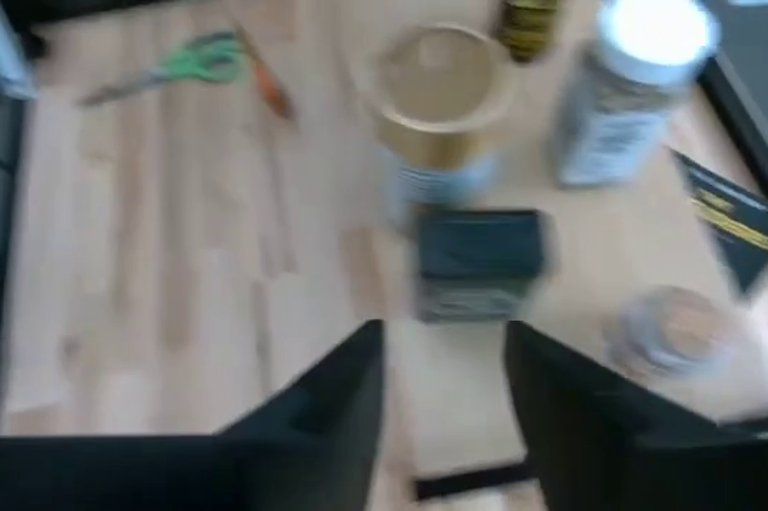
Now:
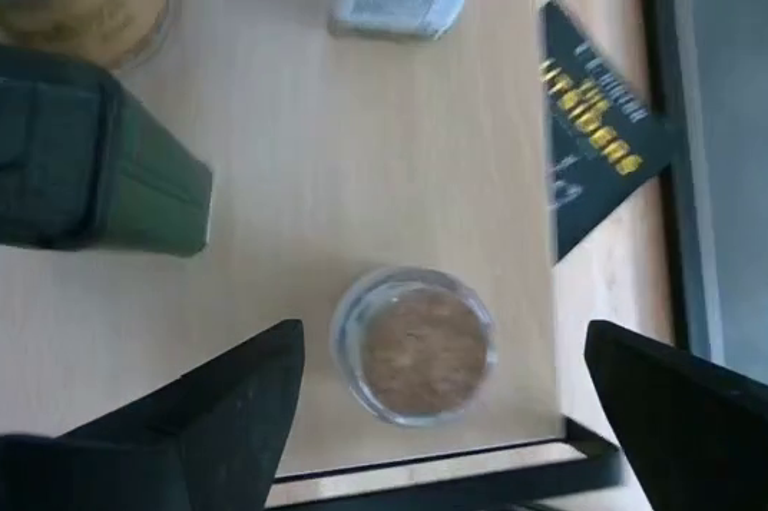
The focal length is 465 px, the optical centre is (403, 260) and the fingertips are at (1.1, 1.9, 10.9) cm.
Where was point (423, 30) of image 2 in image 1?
[605, 182]
